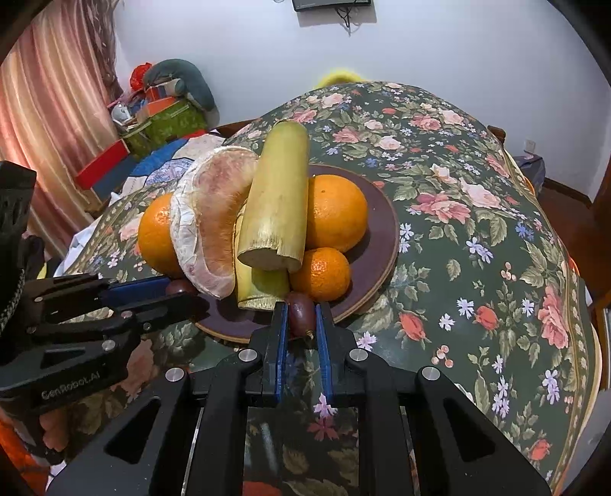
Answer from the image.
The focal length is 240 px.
- How far does the round table @ (497,248) lie from the point of view of this shot? [centimetres] Format: JSON
- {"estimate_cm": 15.3}
- Give a pixel on a pomelo segment, and its distance along the optical axis in centimetres. Format: JSON
- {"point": [208, 221], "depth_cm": 13.2}
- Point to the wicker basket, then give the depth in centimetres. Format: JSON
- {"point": null, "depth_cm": null}
- Guess how far the surface at (411,339) is from the lens. [centimetres] Format: JSON
- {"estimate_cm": 12.0}
- 60 cm — is the surface at (301,118) closer than that to the camera? Format: JSON
- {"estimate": true}
- What's the 3D distance the surface at (117,128) to the dark round plate @ (386,229)? [centimetres] Format: JSON
- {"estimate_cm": 191.5}
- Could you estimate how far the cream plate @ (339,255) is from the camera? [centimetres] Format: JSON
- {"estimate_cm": null}
